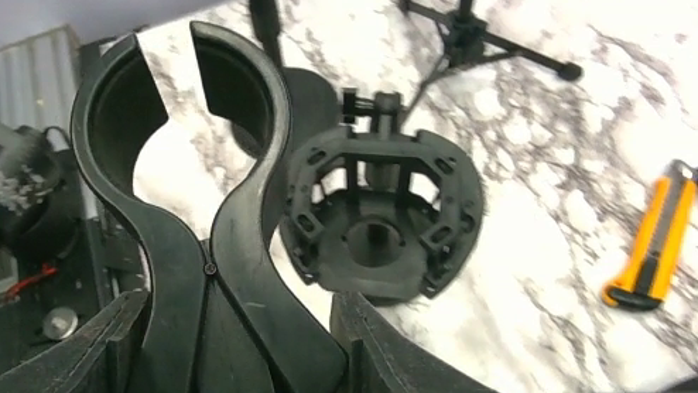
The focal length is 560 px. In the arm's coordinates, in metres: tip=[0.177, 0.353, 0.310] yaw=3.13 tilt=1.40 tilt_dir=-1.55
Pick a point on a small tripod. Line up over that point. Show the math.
Small tripod: pixel (465, 34)
Spot straight below the gripper: (243, 305)
Offset right in the picture ~ 0.153 m
Offset up in the picture ~ 0.331 m
Picture right, in the arm's axes = (cos(yaw), sin(yaw)) = (cos(3.13), sin(3.13)) = (-1.000, 0.012)
Picture up, in the arm's axes = (-sin(yaw), cos(yaw)) = (-0.012, -1.000)
Move = offset right * picture right + offset up * picture up = 0.153 * (-1.000, 0.012) + 0.331 * (-0.012, -1.000) = (-0.157, -0.329) m
Goal = tip + move = (0.177, 0.353) + (-0.157, -0.329) = (0.020, 0.024) m
Length of the move = sqrt((-0.157)**2 + (-0.329)**2) = 0.365 m
Lined up already (within 0.02 m)? 0.365 >= 0.02, so no
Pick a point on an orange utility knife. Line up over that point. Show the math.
Orange utility knife: pixel (640, 286)
Spot straight below the gripper: (243, 305)
Offset right in the picture ~ 0.248 m
Offset up in the picture ~ 0.109 m
Picture right, in the arm's axes = (cos(yaw), sin(yaw)) = (cos(3.13), sin(3.13)) = (-1.000, 0.012)
Picture up, in the arm's axes = (-sin(yaw), cos(yaw)) = (-0.012, -1.000)
Move = offset right * picture right + offset up * picture up = 0.248 * (-1.000, 0.012) + 0.109 * (-0.012, -1.000) = (-0.249, -0.106) m
Goal = tip + move = (0.177, 0.353) + (-0.249, -0.106) = (-0.072, 0.247) m
Length of the move = sqrt((-0.249)**2 + (-0.106)**2) = 0.271 m
Lined up already (within 0.02 m)? 0.271 >= 0.02, so no
